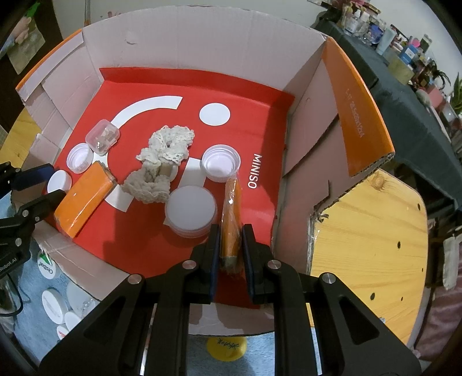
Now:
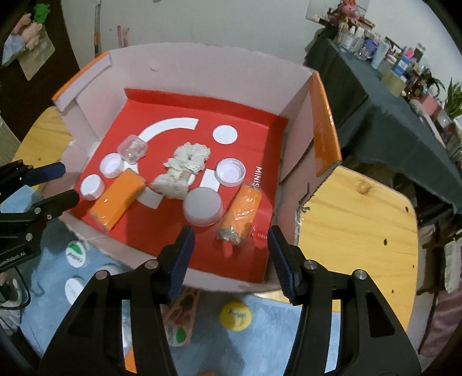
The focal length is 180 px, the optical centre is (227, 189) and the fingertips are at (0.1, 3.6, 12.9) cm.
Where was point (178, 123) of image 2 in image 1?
[158, 102]
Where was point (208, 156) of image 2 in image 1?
[192, 140]
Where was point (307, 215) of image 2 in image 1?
[322, 224]
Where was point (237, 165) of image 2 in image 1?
[230, 153]
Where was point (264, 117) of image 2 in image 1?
[264, 94]
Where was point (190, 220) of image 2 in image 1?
[176, 228]
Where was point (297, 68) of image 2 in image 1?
[307, 32]
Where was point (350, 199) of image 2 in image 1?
[363, 195]
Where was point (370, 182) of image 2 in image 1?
[384, 176]
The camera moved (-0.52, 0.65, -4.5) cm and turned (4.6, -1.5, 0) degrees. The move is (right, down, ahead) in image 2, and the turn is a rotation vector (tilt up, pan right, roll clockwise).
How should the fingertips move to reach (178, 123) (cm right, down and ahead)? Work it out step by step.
Same point in image 1: (158, 102)
Lens distortion: too large to triangulate
Depth ≈ 21.9 cm
Right of the camera ≈ -6.4 cm
Down from the camera ≈ -8.7 cm
From the fingertips = (right, down, depth) − fingertips = (-6.4, -8.7, 21.9) − (0.1, 3.6, 12.9) = (-6.5, -12.3, 9.0) cm
Is that point where the fingertips would close? no
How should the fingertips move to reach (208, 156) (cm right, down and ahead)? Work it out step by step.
Same point in image 1: (192, 140)
Lens distortion: small
Corrected for the turn = (192, 140) rotated by (-4.6, 1.5, 0) degrees = (197, 155)
Parallax in x = 197 − 208 = -11 px
Pixels from centre = 197 − 227 = -30 px
Depth = (focal length × move right − pixels from centre × move ahead) ÷ parallax = (180 × (-0.52) − (-30) × (-4.5)) ÷ (-11) = (-93.6 − 135) ÷ (-11) = -228.6 ÷ (-11) = 20.8 cm
Right of the camera = (x − centre x) × depth ÷ focal length = (208 − 227) × 20.8 ÷ 180 = -2.2 cm
Down from the camera = (y − centre y) × depth ÷ focal length = (156 − 189) × 20.8 ÷ 180 = -3.8 cm
From the fingertips = (right, down, depth) − fingertips = (-2.2, -3.8, 20.8) − (0.1, 3.6, 12.9) = (-2.3, -7.4, 7.9) cm
Is that point where the fingertips would close? no
